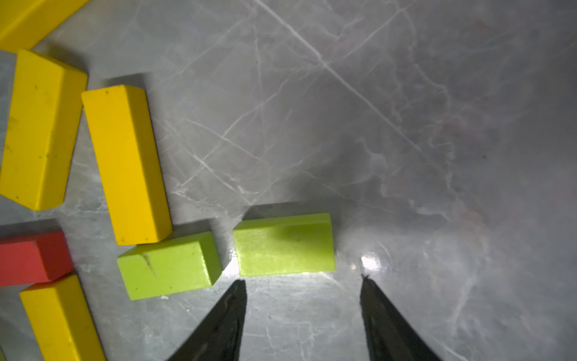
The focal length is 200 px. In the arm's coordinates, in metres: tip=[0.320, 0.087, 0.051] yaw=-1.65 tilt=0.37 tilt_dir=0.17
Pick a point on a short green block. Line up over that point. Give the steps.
Short green block: pixel (287, 245)
Spot straight below the gripper: (301, 262)
Gap right in the image ≈ -0.009 m
Gap up in the image ≈ 0.010 m
Image right, in the arm's axes = (cos(yaw), sin(yaw)) = (cos(-1.65), sin(-1.65)) = (-0.079, -0.997)
Image up, in the arm's axes = (-sin(yaw), cos(yaw)) = (0.997, -0.079)
Move = gap right * image right + gap up * image up = -0.009 * (-0.079, -0.997) + 0.010 * (0.997, -0.079) = (0.011, 0.008) m
Goal = tip + move = (0.320, 0.087) + (0.011, 0.008) = (0.331, 0.095) m
Length of the move = sqrt(0.011^2 + 0.008^2) = 0.014 m
Already lined up (within 0.02 m)? 0.014 < 0.02, so yes
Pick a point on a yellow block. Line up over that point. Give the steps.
Yellow block: pixel (117, 106)
Spot straight below the gripper: (301, 262)
Gap right in the image ≈ -0.110 m
Gap up in the image ≈ 0.086 m
Image right, in the arm's axes = (cos(yaw), sin(yaw)) = (cos(-1.65), sin(-1.65)) = (-0.079, -0.997)
Image up, in the arm's axes = (-sin(yaw), cos(yaw)) = (0.997, -0.079)
Move = gap right * image right + gap up * image up = -0.110 * (-0.079, -0.997) + 0.086 * (0.997, -0.079) = (0.094, 0.103) m
Goal = tip + move = (0.320, 0.087) + (0.094, 0.103) = (0.414, 0.190) m
Length of the move = sqrt(0.094^2 + 0.103^2) = 0.139 m
Already lined up (within 0.02 m)? 0.139 >= 0.02, so no
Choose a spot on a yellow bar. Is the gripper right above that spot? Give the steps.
Yellow bar: pixel (57, 307)
Spot straight below the gripper: (301, 262)
Gap right in the image ≈ -0.171 m
Gap up in the image ≈ -0.041 m
Image right, in the arm's axes = (cos(yaw), sin(yaw)) = (cos(-1.65), sin(-1.65)) = (-0.079, -0.997)
Image up, in the arm's axes = (-sin(yaw), cos(yaw)) = (0.997, -0.079)
Move = gap right * image right + gap up * image up = -0.171 * (-0.079, -0.997) + (-0.041) * (0.997, -0.079) = (-0.027, 0.174) m
Goal = tip + move = (0.320, 0.087) + (-0.027, 0.174) = (0.293, 0.261) m
Length of the move = sqrt((-0.027)^2 + 0.174^2) = 0.176 m
Lined up (within 0.02 m)? 0.176 >= 0.02, so no
